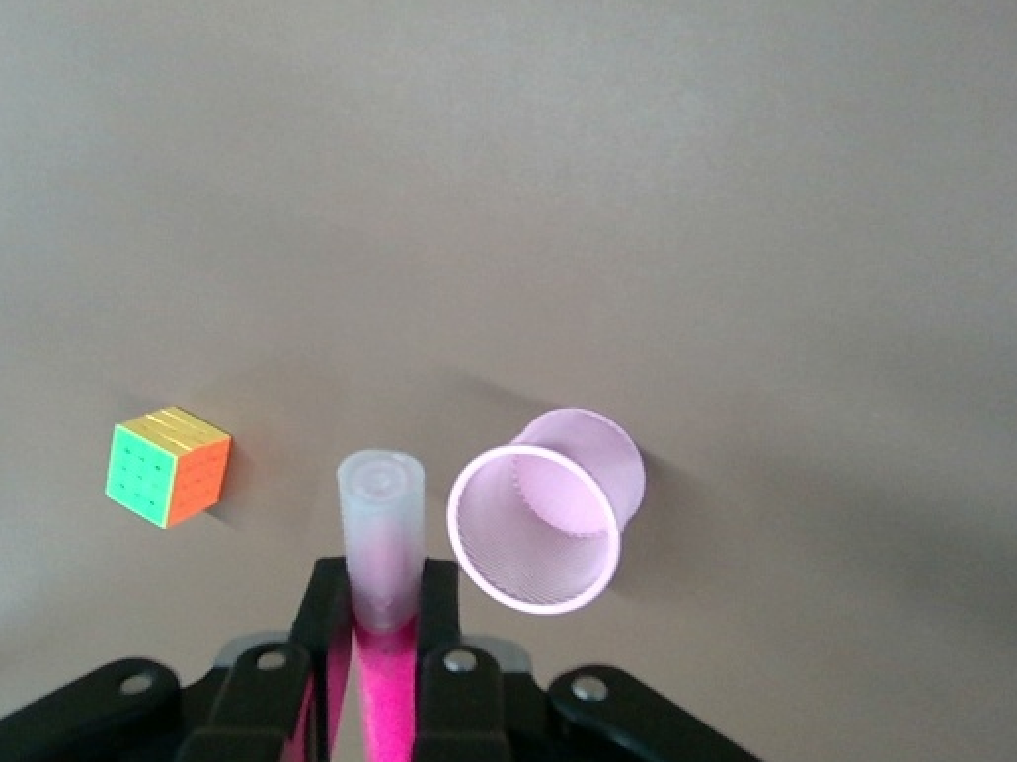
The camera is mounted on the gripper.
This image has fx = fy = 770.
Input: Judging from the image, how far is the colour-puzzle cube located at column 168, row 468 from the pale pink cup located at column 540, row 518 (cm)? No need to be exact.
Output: Approximately 26 cm
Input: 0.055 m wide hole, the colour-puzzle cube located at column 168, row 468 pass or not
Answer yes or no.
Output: No
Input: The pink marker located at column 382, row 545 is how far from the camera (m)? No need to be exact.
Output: Approximately 0.14 m
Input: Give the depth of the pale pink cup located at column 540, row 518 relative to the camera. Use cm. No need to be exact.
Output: Approximately 48 cm
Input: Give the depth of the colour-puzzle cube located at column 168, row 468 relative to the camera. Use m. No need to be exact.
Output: Approximately 0.53 m
